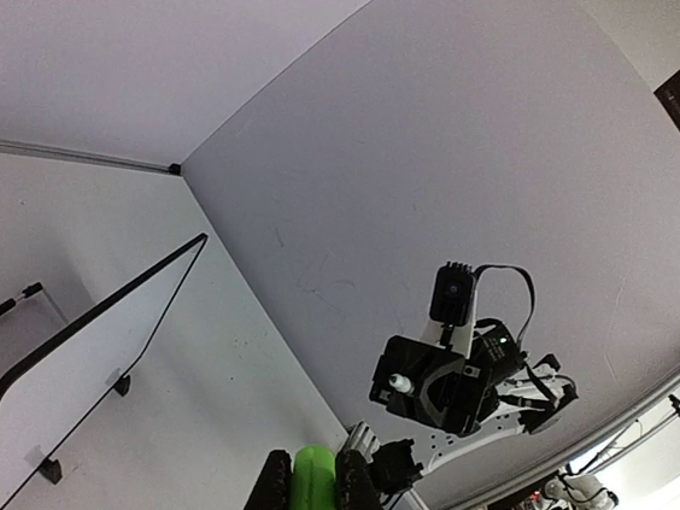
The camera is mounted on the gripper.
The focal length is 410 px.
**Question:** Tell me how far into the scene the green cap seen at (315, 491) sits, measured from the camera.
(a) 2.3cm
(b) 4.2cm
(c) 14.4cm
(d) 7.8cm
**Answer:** d

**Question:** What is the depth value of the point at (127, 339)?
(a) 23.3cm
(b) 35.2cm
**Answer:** b

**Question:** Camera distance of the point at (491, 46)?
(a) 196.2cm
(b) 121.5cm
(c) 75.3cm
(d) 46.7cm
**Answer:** c

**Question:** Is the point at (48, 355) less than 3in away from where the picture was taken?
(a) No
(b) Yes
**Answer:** a

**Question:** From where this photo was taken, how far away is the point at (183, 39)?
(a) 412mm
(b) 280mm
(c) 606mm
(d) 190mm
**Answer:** c

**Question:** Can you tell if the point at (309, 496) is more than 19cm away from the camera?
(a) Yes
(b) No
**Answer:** b

